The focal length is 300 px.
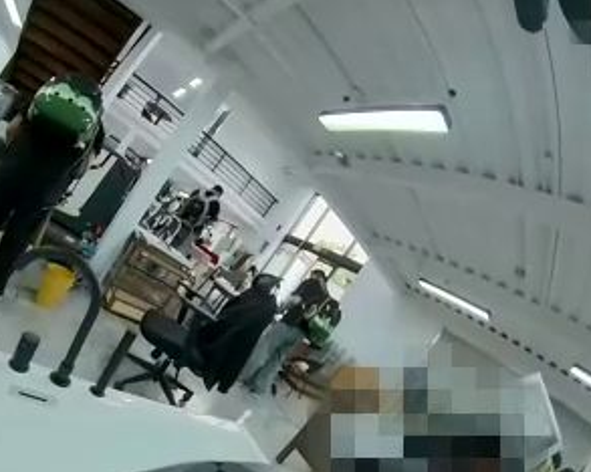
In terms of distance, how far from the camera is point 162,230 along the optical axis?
294.3 cm

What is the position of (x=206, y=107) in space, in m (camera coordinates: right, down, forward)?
(-0.795, -1.269, 2.903)

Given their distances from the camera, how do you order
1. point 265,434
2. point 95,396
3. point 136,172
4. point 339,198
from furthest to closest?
point 339,198 → point 136,172 → point 265,434 → point 95,396

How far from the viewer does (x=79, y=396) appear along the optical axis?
19.04 inches

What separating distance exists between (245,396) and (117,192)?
7.726 ft

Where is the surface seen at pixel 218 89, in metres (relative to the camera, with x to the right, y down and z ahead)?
(-0.671, -1.441, 2.908)

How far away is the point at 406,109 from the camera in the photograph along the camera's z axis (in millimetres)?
1917

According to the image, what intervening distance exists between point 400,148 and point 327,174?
1142 millimetres

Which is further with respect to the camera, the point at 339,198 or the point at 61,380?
the point at 339,198

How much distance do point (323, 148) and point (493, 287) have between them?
246.3 centimetres

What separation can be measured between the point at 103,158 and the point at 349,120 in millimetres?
2229

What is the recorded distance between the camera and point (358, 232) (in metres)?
4.381

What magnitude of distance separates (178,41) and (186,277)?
2194 mm

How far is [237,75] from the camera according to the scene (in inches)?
113.59

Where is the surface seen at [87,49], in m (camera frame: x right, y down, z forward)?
(-2.029, -2.162, 2.714)

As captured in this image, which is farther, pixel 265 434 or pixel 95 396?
pixel 265 434

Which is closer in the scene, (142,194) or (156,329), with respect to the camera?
(156,329)

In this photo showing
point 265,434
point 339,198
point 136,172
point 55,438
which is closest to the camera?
point 55,438

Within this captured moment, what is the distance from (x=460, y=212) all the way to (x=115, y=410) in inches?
121.77

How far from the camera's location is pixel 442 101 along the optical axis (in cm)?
202.2

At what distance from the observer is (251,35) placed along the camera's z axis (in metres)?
2.441

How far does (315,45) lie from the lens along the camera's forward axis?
2.220 m

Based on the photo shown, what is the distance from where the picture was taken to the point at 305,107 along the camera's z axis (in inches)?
118.85
